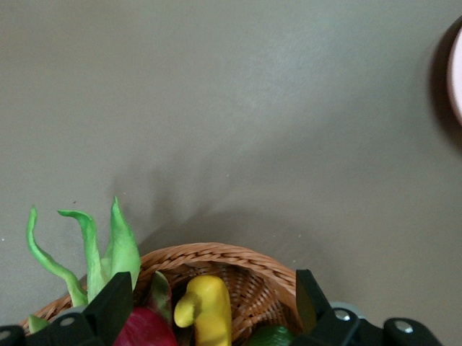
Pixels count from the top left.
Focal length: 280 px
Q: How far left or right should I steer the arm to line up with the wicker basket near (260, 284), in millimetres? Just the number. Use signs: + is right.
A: 42
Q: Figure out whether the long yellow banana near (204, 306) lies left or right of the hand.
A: left
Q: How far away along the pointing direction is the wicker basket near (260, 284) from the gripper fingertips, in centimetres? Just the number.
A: 12.6
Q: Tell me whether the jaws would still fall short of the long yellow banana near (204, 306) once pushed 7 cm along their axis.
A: Nope
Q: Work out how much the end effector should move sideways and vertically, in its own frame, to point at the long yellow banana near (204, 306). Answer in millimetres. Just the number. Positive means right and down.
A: -11, 51
